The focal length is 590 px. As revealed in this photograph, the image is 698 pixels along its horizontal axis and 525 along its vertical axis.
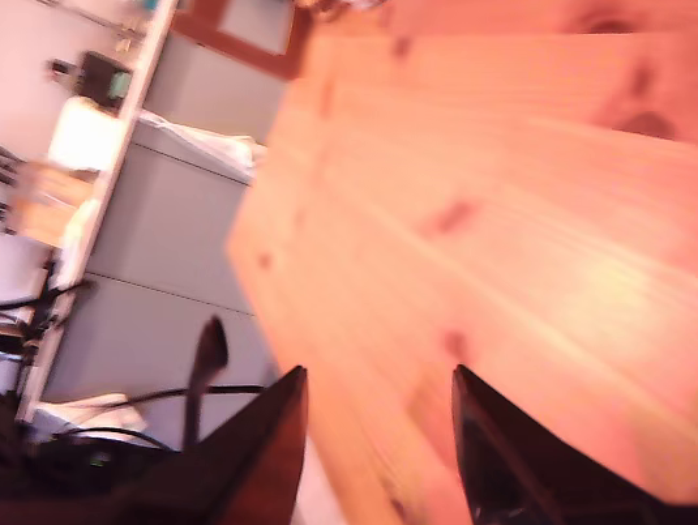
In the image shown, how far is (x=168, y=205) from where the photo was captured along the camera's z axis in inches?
76.20

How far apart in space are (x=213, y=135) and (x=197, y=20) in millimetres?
1129

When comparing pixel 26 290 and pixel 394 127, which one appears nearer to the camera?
pixel 394 127

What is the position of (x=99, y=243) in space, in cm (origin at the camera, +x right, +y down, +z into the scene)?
(-78.9, -6.0, 191.0)

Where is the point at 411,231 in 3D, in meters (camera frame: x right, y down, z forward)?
(0.044, -0.022, 0.413)

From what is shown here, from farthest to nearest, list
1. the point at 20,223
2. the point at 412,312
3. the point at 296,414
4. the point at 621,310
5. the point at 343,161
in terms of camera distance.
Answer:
the point at 20,223, the point at 343,161, the point at 412,312, the point at 621,310, the point at 296,414

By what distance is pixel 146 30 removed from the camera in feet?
6.815

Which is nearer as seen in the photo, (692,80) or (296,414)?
(296,414)

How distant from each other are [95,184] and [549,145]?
2.108 meters

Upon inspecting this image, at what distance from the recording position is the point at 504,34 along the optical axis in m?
0.382

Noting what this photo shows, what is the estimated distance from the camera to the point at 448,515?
0.295 meters

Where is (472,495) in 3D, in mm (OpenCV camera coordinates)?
(24, 45, 113)

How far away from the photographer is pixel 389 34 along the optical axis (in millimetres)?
564

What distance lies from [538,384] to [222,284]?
1874mm

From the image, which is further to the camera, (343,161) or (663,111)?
(343,161)

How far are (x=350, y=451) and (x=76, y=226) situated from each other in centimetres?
200.4

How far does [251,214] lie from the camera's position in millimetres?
832

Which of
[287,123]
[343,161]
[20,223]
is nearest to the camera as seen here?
[343,161]

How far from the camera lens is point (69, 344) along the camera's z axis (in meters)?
1.974

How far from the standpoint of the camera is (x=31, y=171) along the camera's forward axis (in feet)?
6.911

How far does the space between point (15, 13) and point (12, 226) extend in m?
0.715

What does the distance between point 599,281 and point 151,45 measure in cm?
180.1

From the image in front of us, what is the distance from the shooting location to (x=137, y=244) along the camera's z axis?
76.57 inches
